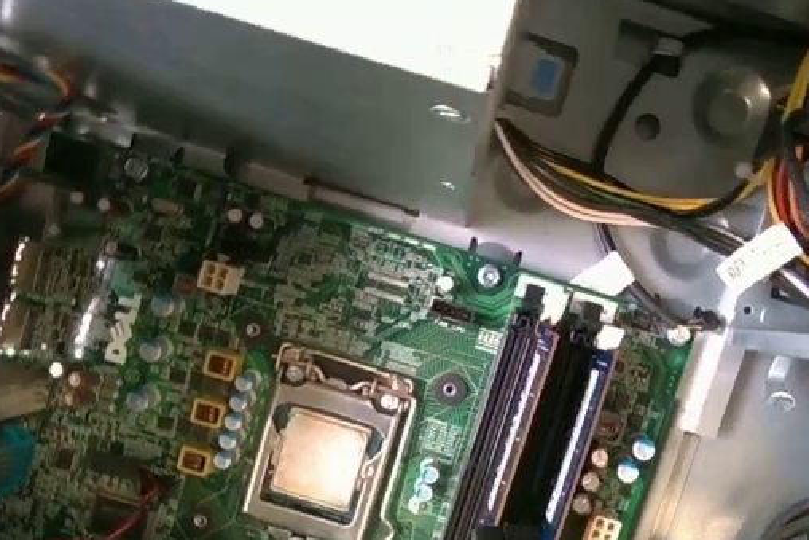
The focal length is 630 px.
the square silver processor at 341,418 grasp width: 5 centimetres
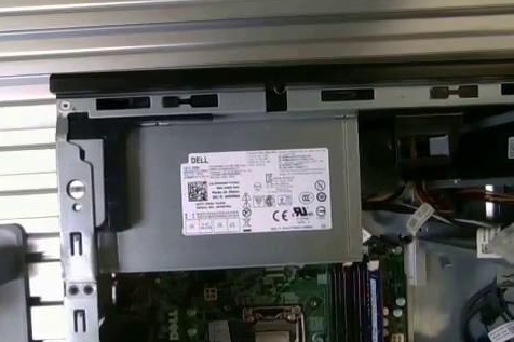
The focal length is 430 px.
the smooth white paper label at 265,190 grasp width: 4 centimetres
